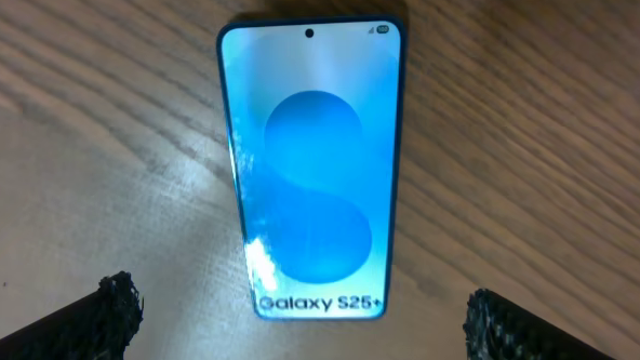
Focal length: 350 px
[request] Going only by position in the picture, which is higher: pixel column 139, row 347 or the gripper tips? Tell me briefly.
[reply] The gripper tips are higher in the picture.
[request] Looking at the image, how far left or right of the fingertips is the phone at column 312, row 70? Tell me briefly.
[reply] Just about 0.5 centimeters right.
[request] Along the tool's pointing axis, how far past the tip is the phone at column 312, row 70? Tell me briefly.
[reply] The phone at column 312, row 70: 8.0 centimeters.
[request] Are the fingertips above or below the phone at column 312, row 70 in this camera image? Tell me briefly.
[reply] The fingertips appear below the phone at column 312, row 70 in the camera image.
